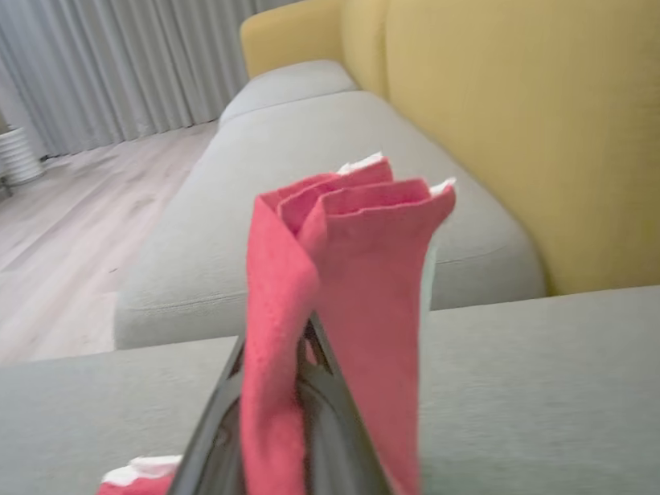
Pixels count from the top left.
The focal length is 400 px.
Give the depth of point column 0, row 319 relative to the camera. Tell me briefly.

In this image, the depth of point column 0, row 319 is roughly 114.1 centimeters.

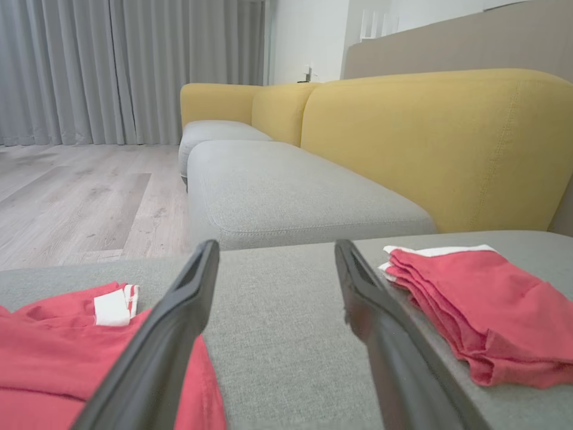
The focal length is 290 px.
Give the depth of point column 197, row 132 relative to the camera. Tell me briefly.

In this image, the depth of point column 197, row 132 is roughly 184.4 centimeters.

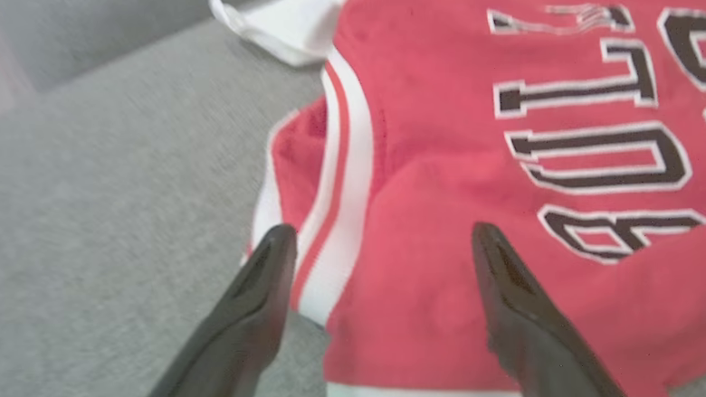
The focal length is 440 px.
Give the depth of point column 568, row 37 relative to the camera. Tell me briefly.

In this image, the depth of point column 568, row 37 is roughly 19.5 centimeters.

